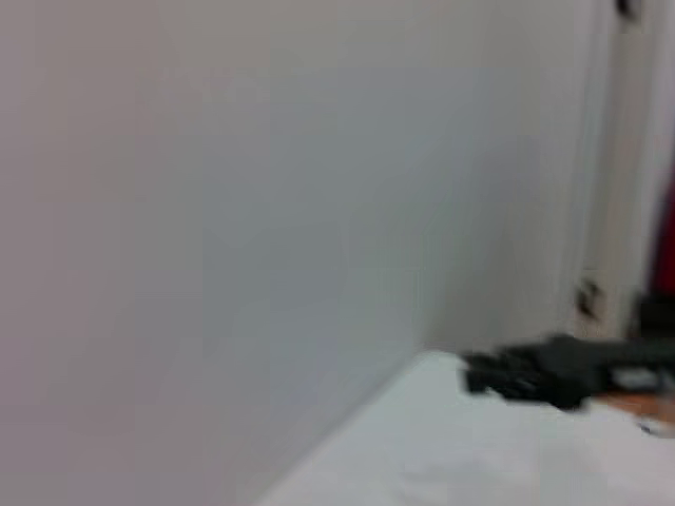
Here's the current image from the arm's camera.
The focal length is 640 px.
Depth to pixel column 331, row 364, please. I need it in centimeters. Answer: Depth: 61.7 cm.
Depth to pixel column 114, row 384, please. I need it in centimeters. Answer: Depth: 39.4 cm.
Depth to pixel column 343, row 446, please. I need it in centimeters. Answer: Depth: 59.3 cm.
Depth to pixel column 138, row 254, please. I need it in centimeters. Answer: Depth: 38.7 cm.
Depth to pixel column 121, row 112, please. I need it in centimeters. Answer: Depth: 35.3 cm.
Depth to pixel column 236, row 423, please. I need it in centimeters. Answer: Depth: 50.8 cm.
